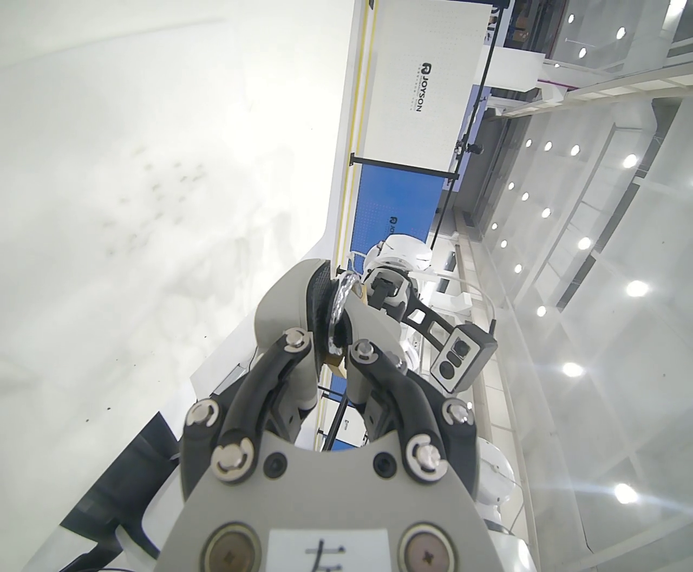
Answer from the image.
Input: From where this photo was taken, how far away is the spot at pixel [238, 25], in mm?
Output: 238mm
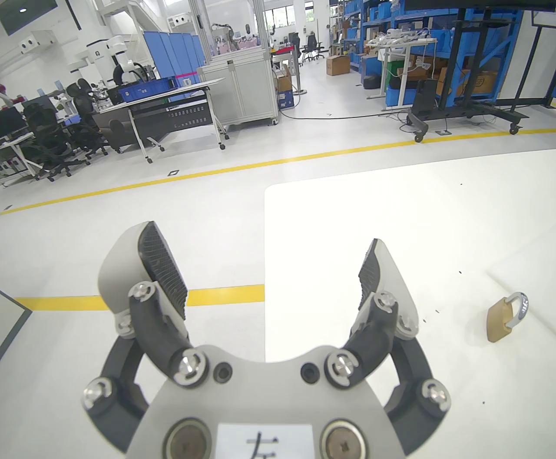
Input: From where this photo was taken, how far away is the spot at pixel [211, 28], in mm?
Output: 2518mm
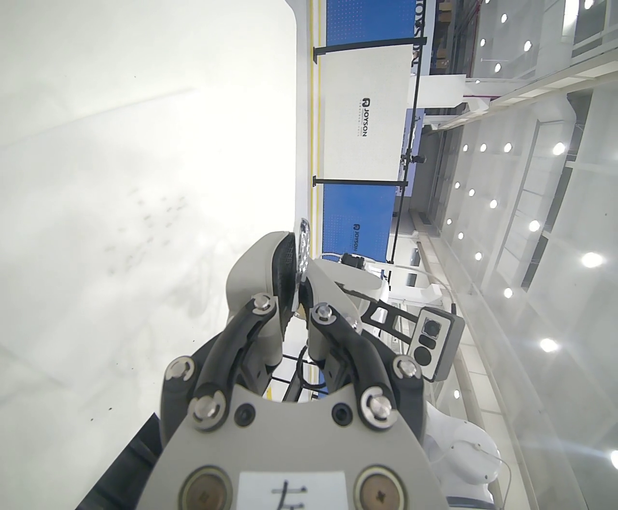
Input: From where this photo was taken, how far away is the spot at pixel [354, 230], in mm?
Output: 3138mm
